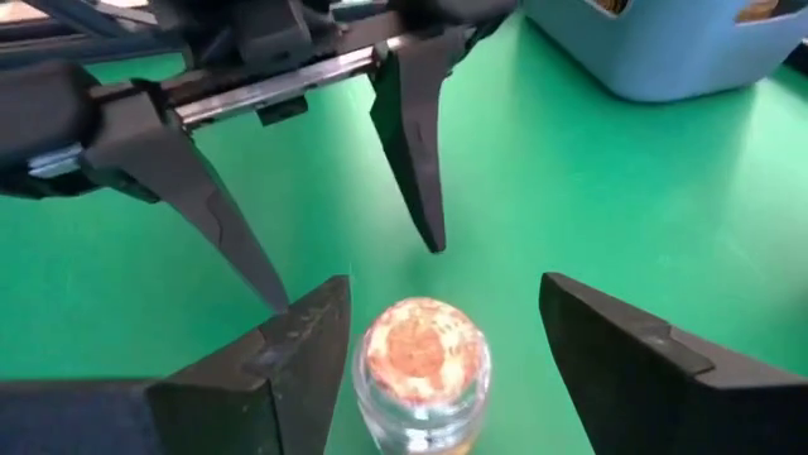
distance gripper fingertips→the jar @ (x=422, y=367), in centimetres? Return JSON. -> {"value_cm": 1.9}
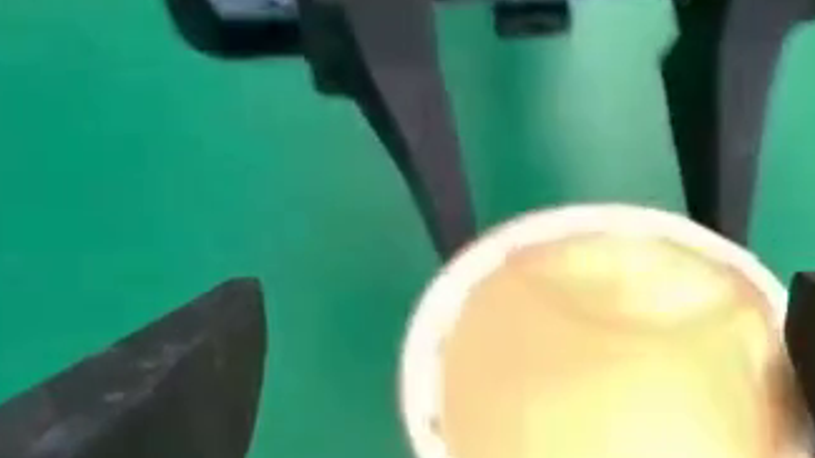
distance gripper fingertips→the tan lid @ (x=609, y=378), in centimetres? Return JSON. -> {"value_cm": 2.7}
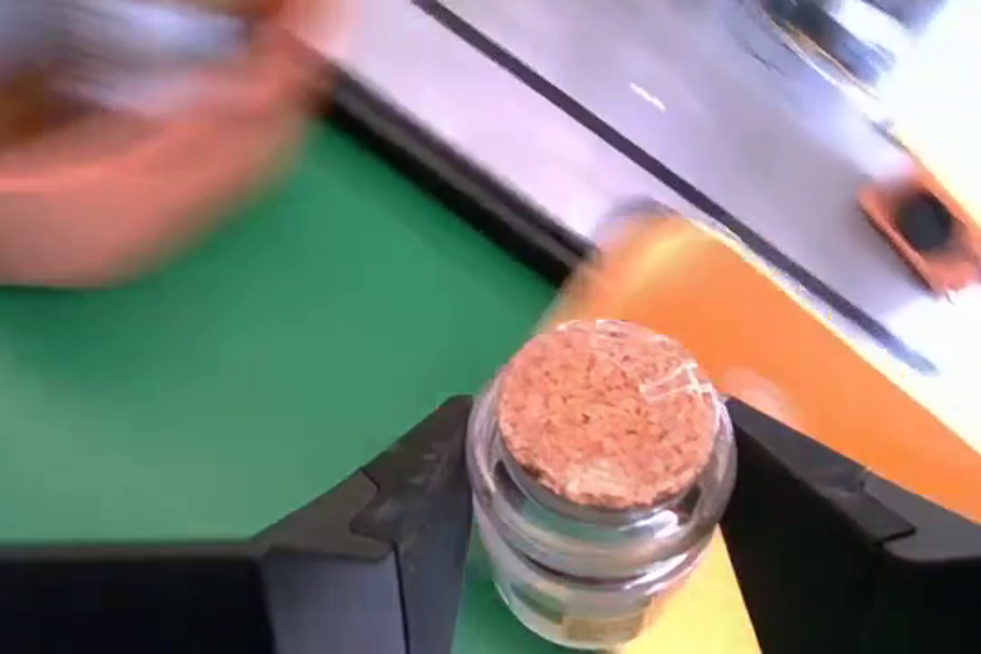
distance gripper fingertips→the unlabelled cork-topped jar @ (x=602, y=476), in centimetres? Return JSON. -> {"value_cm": 3.2}
